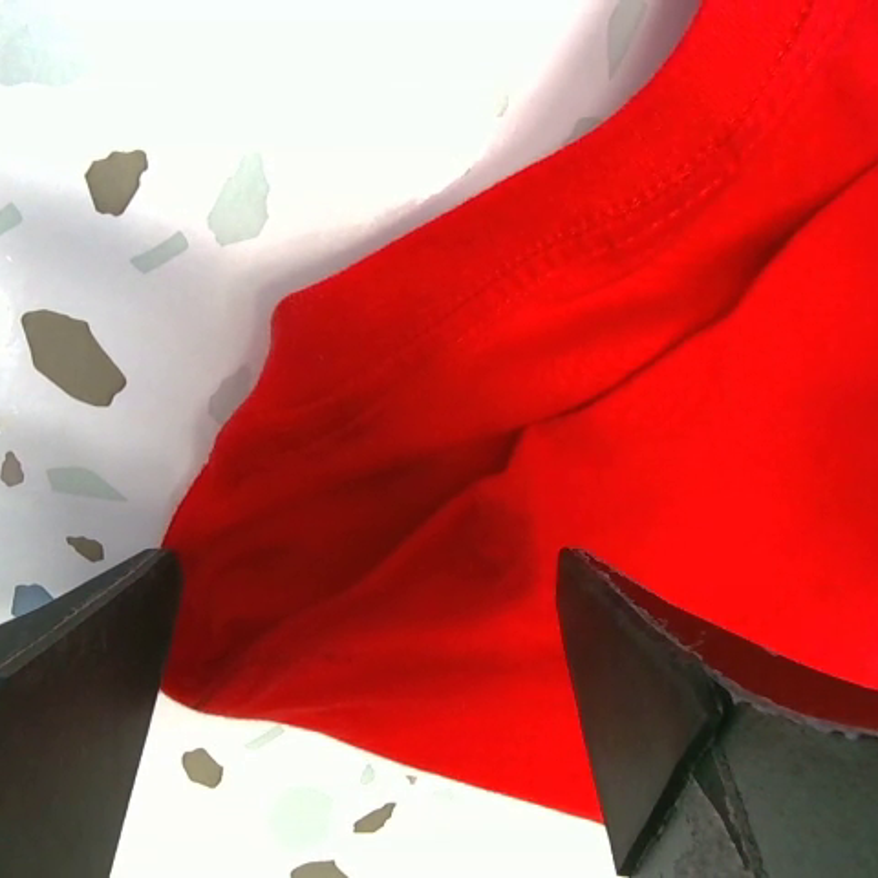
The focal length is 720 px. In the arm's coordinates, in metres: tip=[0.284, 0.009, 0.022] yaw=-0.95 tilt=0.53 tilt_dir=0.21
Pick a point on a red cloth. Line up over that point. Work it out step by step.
Red cloth: at (677, 355)
Spot straight below the gripper: (357, 545)
Offset right in the picture: about 0.069 m
Offset up in the picture: about 0.040 m
Picture right, in the arm's axes = (cos(yaw), sin(yaw)) = (cos(-0.95), sin(-0.95)) = (0.582, -0.813)
Picture up, in the arm's axes = (-sin(yaw), cos(yaw)) = (0.813, 0.582)
Move = offset right * picture right + offset up * picture up = 0.069 * (0.582, -0.813) + 0.040 * (0.813, 0.582) = (0.073, -0.033) m
Target = tip + move = (0.284, 0.009) + (0.073, -0.033) = (0.357, -0.024) m
Distance to move = sqrt(0.073^2 + (-0.033)^2) = 0.080 m
Lined up before the move (within 0.02 m)? 0.080 >= 0.02, so no
